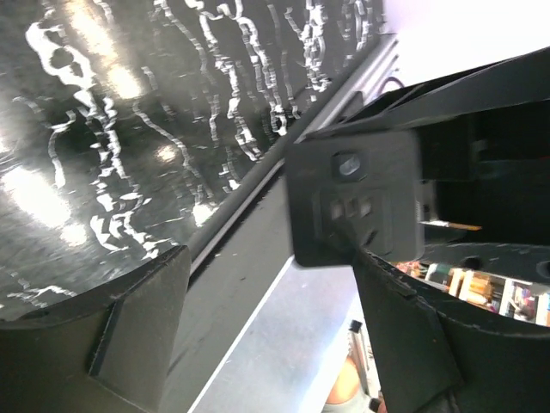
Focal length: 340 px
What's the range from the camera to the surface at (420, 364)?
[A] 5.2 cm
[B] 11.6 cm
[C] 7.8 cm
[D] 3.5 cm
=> [C]
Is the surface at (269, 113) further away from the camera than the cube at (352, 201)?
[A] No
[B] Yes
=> [B]
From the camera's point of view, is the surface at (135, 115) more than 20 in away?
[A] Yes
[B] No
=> [B]
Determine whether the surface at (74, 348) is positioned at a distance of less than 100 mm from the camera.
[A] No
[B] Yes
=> [B]
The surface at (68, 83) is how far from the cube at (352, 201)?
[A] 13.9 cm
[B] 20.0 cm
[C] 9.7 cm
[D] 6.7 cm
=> [B]
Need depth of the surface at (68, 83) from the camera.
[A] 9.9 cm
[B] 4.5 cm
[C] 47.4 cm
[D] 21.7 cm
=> [D]
